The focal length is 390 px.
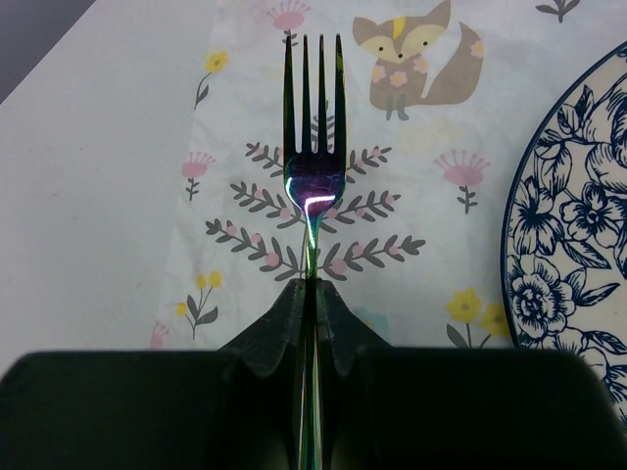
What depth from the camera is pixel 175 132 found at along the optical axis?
0.731 ft

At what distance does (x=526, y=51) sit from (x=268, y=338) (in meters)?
0.181

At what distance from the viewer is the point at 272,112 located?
20.8 centimetres

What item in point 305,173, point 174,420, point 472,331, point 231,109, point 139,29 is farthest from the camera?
point 139,29

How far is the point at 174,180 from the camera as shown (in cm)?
21.8

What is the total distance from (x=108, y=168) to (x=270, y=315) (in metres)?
0.182

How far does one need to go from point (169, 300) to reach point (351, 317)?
0.138 meters

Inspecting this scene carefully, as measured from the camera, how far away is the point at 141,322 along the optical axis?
0.211 meters

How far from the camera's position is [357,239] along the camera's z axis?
0.187 m

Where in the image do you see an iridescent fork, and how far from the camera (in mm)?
(314, 176), 140 mm

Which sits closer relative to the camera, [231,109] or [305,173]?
[305,173]

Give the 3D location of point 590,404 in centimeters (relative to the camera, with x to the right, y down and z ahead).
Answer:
(2.3, 1.4, 3.1)

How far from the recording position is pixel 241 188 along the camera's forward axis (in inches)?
8.12

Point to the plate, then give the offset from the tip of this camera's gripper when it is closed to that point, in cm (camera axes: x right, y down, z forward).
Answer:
(577, 225), offset (11.1, -2.4, 0.9)

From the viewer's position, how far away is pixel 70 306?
225 millimetres

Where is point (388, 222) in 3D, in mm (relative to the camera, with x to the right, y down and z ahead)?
(37, -5, 184)

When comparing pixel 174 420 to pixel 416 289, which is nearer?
pixel 174 420

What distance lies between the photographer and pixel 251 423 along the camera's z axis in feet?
0.185

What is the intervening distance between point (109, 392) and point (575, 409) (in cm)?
3.8
